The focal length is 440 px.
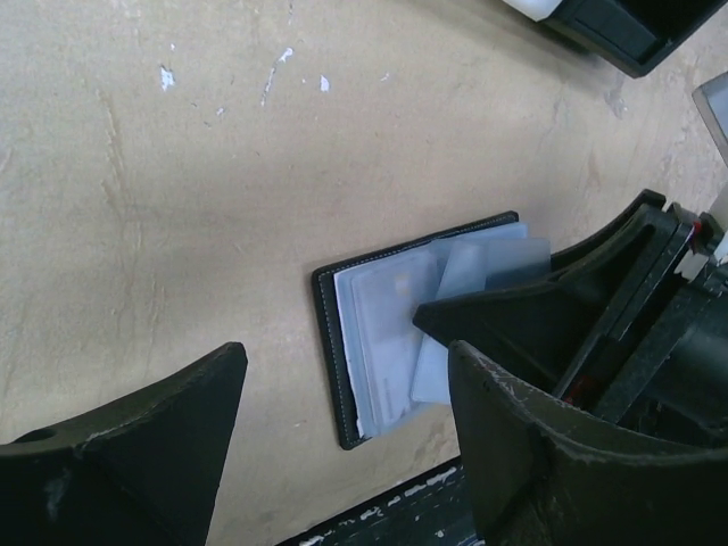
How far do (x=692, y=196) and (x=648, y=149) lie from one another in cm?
11.4

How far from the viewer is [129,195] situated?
171 millimetres

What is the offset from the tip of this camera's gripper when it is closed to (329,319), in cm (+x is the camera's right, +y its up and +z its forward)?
(-1.2, 0.4, 7.4)

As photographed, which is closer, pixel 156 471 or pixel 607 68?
pixel 156 471

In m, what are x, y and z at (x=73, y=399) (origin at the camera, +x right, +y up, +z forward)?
(-0.114, -0.047, 0.169)

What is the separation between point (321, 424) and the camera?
236 mm

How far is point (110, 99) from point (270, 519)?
0.674 ft

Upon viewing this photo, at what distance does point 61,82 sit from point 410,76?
161 mm

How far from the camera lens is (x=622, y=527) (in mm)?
55

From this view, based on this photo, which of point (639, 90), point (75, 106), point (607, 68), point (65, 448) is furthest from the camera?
point (639, 90)

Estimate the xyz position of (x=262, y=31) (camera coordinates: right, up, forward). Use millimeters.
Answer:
(-47, 107, 191)

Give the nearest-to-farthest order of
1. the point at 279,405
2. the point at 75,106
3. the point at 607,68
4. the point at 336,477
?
1. the point at 75,106
2. the point at 279,405
3. the point at 336,477
4. the point at 607,68

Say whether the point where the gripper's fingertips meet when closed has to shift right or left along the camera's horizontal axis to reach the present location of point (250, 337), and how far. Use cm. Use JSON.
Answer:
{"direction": "left", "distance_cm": 4.7}

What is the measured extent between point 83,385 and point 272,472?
9.9 centimetres

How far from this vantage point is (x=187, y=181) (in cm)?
18.2

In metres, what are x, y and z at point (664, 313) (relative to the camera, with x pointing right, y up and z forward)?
(0.108, -0.013, 0.160)

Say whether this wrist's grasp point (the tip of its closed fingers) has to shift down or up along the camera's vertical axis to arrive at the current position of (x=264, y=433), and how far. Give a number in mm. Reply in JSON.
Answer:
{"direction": "down", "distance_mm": 52}

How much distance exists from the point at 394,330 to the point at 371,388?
3.3 centimetres

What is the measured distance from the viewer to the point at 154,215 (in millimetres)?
177

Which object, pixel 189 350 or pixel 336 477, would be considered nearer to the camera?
pixel 189 350

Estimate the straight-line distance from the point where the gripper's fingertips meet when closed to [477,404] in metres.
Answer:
0.053

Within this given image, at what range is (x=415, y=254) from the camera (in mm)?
244

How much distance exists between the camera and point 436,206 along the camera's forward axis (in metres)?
0.262

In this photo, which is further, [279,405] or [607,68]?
[607,68]

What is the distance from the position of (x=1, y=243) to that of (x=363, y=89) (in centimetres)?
16.6

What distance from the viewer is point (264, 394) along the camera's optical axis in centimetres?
21.5

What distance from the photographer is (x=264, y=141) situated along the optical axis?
19.8 centimetres
